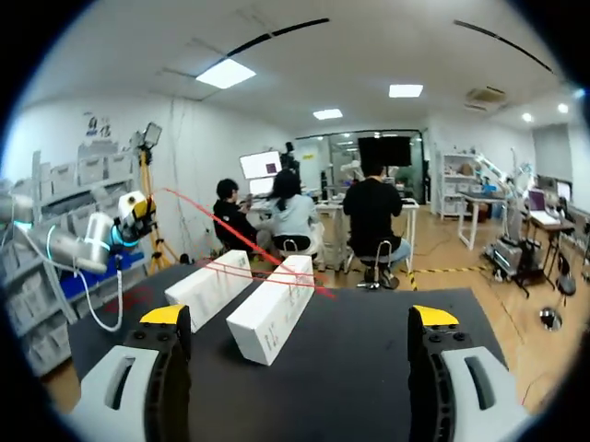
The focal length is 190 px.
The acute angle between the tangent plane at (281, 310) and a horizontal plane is 88°.
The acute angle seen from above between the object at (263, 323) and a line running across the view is 67°.
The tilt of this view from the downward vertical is 77°.
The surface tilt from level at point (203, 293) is 90°.
